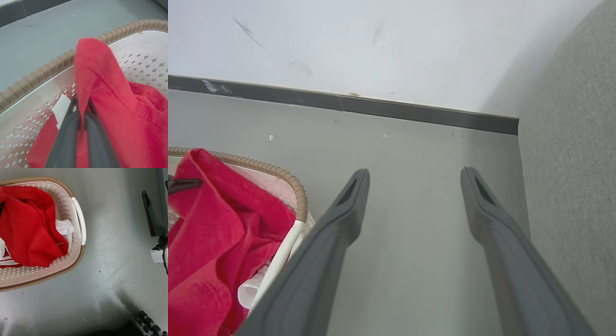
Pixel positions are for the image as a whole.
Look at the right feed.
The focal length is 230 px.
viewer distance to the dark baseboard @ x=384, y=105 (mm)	502
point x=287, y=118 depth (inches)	21.1
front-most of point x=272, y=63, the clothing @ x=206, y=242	clothing @ x=206, y=242
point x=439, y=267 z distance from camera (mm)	352
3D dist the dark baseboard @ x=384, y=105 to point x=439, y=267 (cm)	33.5
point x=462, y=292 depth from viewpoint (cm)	33.2
